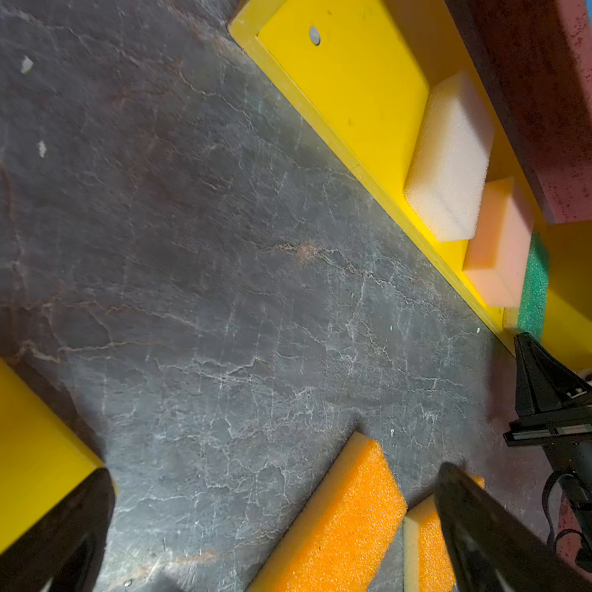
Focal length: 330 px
Operator: Would a sideways shift to the camera's right take the gripper toward or away from the orange sponge at column 497, row 251? Return JSON.
Robot: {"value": "toward"}
Operator: In the camera's view, which way, right or left, should the orange sponge at column 497, row 251 be pushed to move it toward the gripper? Return JSON.
Robot: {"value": "left"}
